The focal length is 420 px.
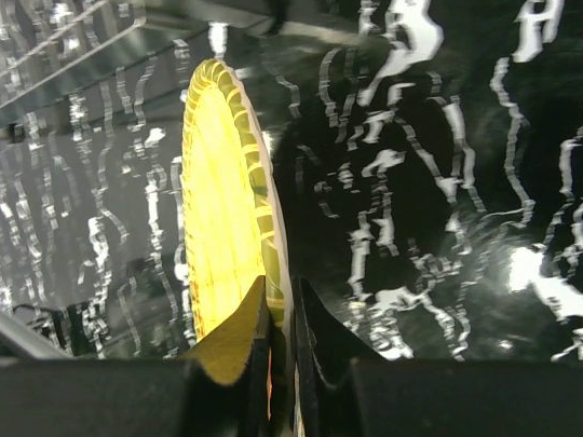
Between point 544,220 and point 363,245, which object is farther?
point 363,245

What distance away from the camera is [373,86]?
21.8 centimetres

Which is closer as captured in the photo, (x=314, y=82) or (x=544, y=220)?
(x=544, y=220)

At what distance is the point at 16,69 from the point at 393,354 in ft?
1.50

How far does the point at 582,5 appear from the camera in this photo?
16.3 centimetres

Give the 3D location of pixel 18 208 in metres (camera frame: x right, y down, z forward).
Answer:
(-0.337, -0.012, 0.515)

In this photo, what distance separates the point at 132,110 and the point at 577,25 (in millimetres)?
294

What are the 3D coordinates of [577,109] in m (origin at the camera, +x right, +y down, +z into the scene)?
(0.114, -0.044, 0.170)

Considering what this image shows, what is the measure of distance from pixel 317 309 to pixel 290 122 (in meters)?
0.16

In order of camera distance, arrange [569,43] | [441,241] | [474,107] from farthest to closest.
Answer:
[441,241], [474,107], [569,43]

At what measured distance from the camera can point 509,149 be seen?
0.616ft

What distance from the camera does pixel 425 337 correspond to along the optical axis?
0.760ft

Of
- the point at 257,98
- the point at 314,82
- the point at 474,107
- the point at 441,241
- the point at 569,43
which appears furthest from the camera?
the point at 257,98

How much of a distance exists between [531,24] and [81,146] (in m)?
0.37

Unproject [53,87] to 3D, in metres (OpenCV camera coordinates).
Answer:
(-0.153, -0.084, 0.271)

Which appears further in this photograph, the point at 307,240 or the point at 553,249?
the point at 307,240

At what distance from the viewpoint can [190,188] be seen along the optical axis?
0.796 feet

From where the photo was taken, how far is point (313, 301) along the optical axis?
0.12m

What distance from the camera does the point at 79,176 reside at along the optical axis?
41.1 centimetres

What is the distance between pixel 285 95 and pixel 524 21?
0.12 m

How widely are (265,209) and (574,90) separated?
0.467ft

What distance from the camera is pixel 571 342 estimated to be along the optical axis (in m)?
0.19

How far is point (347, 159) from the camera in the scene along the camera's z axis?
23.6cm
